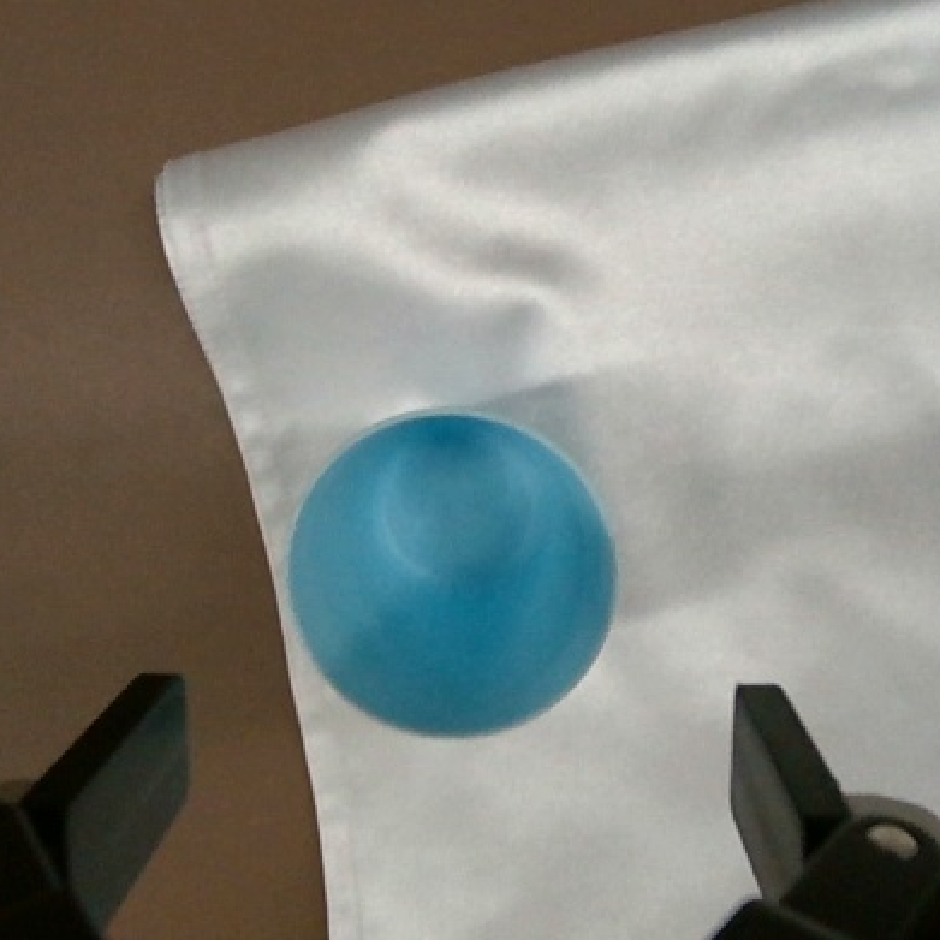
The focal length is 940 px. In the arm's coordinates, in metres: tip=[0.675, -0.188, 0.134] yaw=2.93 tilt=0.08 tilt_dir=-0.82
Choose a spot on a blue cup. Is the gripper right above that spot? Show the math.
Blue cup: at (450, 566)
Going straight down, the gripper lands at: (516, 555)
Error right in the picture ≈ -0.021 m
Error up in the picture ≈ -0.003 m
Picture right, in the arm's axes = (cos(yaw), sin(yaw)) = (cos(2.93), sin(2.93)) = (-0.978, 0.210)
Picture up, in the arm's axes = (-sin(yaw), cos(yaw)) = (-0.210, -0.978)
Move = error right × picture right + error up × picture up = -0.021 × (-0.978, 0.210) + (-0.003) × (-0.210, -0.978) = (0.021, -0.001) m
New position = tip + move = (0.675, -0.188) + (0.021, -0.001) = (0.696, -0.189) m
Distance to move = √(0.021² + (-0.001)²) = 0.021 m
Lined up (within 0.02 m)? 0.021 ≥ 0.02, so no
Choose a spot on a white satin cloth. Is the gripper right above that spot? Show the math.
White satin cloth: at (883, 292)
Going straight down, the gripper lands at: (516, 555)
Error right in the picture ≈ 0.112 m
Error up in the picture ≈ 0.080 m
Picture right, in the arm's axes = (cos(yaw), sin(yaw)) = (cos(2.93), sin(2.93)) = (-0.978, 0.210)
Picture up, in the arm's axes = (-sin(yaw), cos(yaw)) = (-0.210, -0.978)
Move = error right × picture right + error up × picture up = 0.112 × (-0.978, 0.210) + 0.080 × (-0.210, -0.978) = (-0.126, -0.055) m
New position = tip + move = (0.675, -0.188) + (-0.126, -0.055) = (0.549, -0.243) m
Distance to move = √((-0.126)² + (-0.055)²) = 0.137 m
Lined up (within 0.02 m)? 0.137 ≥ 0.02, so no
